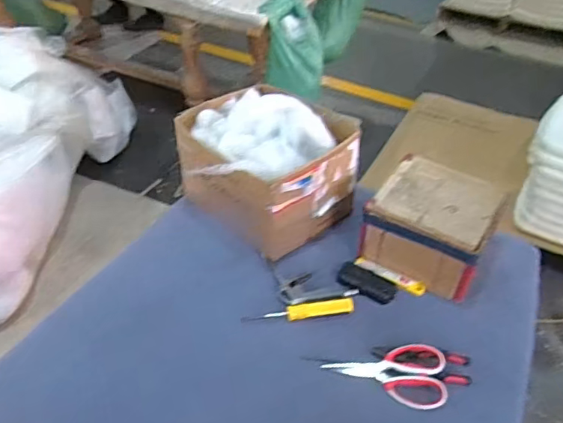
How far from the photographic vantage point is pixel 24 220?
70.40 inches

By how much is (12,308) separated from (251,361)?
4.257ft

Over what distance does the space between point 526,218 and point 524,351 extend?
1370 millimetres

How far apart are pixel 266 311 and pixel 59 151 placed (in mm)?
1410

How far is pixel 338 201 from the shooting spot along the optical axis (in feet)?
3.57

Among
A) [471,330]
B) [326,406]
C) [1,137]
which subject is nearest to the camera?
[326,406]

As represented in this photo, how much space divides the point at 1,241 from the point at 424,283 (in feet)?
4.64

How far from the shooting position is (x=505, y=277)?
994 millimetres

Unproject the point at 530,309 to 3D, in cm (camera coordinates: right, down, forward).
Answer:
(46.5, 18.3, 99.1)

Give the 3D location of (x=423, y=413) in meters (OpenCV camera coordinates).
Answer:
(0.211, 0.301, 0.790)

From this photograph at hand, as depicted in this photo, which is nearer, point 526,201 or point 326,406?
point 326,406

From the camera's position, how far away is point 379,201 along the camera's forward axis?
0.99 m

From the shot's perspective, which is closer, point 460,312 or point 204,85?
point 460,312

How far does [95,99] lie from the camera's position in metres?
2.32

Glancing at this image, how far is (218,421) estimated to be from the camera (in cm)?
83.1

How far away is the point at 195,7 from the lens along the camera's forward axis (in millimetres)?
2276

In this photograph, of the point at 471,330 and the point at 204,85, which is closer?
the point at 471,330

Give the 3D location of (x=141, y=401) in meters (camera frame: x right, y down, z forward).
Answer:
(-0.226, 0.307, 0.858)

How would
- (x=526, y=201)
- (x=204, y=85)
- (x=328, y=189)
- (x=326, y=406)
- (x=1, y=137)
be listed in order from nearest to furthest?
(x=326, y=406) → (x=328, y=189) → (x=1, y=137) → (x=526, y=201) → (x=204, y=85)

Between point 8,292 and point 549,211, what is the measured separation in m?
2.00

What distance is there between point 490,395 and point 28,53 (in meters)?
2.14

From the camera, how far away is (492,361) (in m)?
0.88

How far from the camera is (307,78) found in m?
2.40
